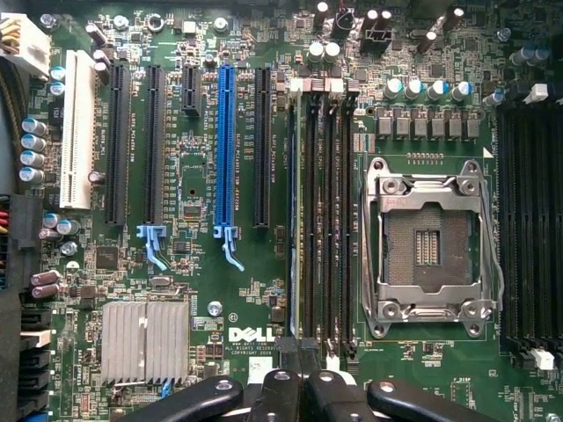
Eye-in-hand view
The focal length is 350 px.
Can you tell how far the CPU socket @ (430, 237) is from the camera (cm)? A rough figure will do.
approximately 20 centimeters
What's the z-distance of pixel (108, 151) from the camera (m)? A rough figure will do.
approximately 0.19 meters
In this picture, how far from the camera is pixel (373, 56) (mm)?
approximately 207 millimeters
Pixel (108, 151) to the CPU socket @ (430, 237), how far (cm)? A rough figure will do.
approximately 19 centimeters
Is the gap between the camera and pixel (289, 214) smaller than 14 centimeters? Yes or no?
no
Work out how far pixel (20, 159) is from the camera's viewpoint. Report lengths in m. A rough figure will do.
approximately 0.19 meters
